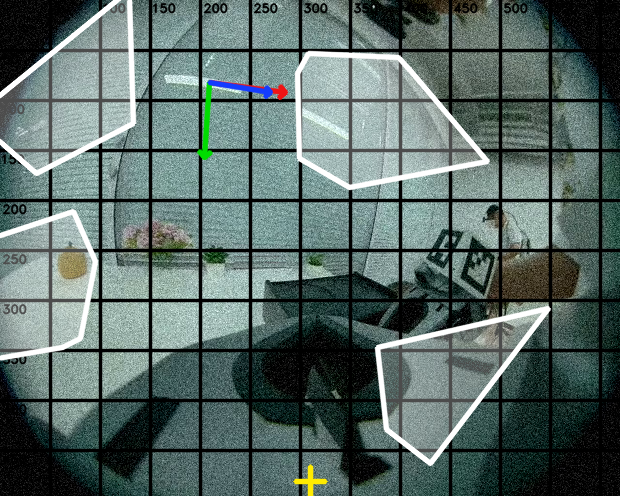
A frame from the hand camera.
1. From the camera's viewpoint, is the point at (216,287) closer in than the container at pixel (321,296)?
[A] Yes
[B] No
B
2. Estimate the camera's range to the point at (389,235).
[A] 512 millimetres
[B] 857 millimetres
B
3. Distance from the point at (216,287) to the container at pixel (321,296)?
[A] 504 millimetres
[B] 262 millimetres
B
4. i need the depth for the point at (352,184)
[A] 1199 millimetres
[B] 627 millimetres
B
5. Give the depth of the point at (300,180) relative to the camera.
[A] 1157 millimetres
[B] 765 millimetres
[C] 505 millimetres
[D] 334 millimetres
C
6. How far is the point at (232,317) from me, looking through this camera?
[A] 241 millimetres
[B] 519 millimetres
A
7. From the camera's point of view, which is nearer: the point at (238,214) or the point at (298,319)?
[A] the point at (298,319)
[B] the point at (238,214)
A
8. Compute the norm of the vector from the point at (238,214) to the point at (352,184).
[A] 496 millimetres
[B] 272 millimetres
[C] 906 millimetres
A
